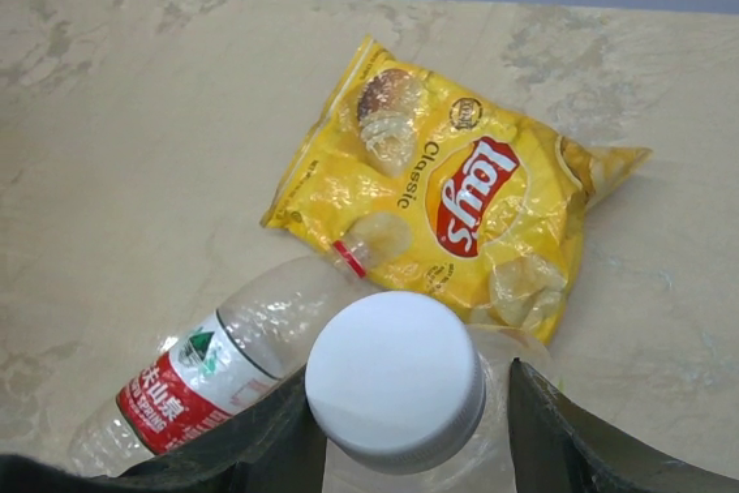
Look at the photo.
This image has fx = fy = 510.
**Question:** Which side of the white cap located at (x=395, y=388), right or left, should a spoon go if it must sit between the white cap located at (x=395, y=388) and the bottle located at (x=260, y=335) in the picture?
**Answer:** Left

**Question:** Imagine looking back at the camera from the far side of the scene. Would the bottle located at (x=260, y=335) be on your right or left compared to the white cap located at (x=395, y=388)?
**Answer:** Right

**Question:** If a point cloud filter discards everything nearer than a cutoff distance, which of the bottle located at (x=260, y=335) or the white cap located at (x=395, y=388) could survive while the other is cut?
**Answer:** The bottle

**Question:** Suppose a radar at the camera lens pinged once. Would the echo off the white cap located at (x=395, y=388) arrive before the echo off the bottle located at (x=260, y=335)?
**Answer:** Yes

